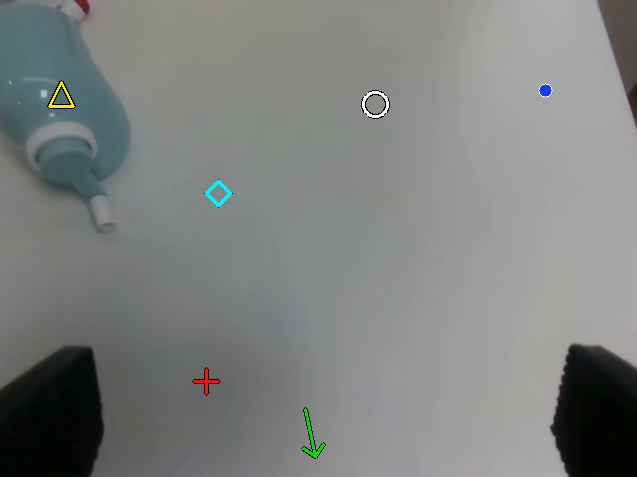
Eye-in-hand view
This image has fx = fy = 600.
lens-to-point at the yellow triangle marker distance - 31.5cm
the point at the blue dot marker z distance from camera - 35.9cm
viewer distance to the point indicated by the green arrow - 29.4cm
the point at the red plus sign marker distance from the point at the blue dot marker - 25.6cm
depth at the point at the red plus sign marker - 31.1cm
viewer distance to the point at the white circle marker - 36.5cm
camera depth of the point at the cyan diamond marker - 35.1cm
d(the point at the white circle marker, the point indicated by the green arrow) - 20.5cm
